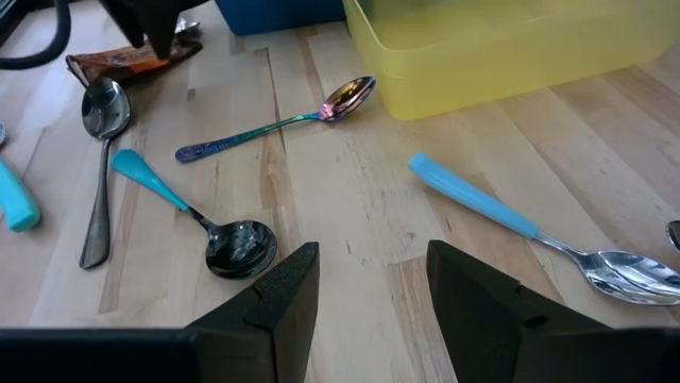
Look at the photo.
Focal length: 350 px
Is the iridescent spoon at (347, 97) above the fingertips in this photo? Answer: Yes.
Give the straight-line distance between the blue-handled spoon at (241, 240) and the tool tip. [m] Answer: My estimate: 0.122 m.
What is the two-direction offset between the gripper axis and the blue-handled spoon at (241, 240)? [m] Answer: Go 0.072 m left and 0.042 m down.
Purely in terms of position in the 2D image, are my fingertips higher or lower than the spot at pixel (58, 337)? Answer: The fingertips are higher in the 2D image.
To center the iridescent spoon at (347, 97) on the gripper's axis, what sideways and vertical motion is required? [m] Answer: It's 0.007 m left and 0.034 m up.
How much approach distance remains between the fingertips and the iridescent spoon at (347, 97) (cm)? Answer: 19.3 cm forward.
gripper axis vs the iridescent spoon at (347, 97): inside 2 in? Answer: yes
